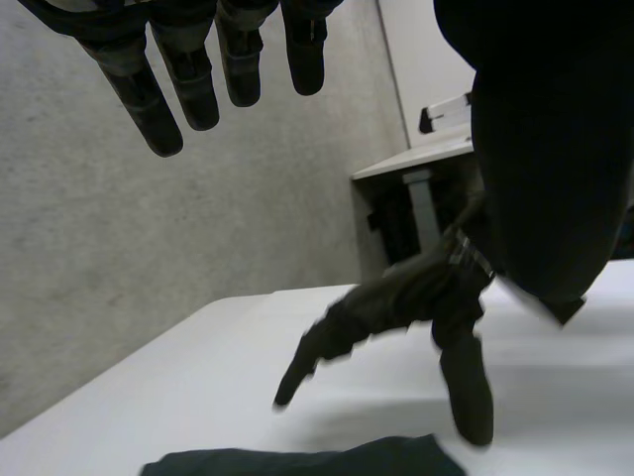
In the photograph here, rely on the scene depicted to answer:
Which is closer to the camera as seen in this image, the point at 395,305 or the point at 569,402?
the point at 395,305

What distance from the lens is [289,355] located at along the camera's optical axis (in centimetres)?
54.4

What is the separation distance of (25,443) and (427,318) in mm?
572

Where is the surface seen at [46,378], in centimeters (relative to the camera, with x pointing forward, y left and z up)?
(60.9, 43.0, -21.6)

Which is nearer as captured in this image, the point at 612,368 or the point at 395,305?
the point at 395,305

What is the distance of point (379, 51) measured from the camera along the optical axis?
2.389m

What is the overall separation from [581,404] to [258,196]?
95.3 cm

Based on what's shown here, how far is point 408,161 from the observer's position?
177.7cm

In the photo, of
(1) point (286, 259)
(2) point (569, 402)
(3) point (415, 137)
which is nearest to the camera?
(2) point (569, 402)

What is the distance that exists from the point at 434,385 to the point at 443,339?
0.168 meters

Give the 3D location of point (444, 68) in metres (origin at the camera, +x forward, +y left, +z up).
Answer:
(2.292, -0.748, 1.022)

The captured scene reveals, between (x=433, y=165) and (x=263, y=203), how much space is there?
1065mm

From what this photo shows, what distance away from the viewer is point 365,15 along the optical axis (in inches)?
86.99

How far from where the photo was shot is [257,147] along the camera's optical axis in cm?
117.3

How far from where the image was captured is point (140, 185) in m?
0.803

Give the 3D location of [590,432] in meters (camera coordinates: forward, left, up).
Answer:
(0.292, -0.207, -0.145)

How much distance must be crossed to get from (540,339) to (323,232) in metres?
1.079

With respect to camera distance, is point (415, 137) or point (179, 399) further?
point (415, 137)

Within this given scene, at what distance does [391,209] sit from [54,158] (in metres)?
1.563

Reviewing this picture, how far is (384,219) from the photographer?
2.010 m

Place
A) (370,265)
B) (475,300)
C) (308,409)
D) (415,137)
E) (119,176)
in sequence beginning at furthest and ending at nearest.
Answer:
(415,137) → (370,265) → (119,176) → (308,409) → (475,300)

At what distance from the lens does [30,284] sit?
607 millimetres

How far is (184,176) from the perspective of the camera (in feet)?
2.996
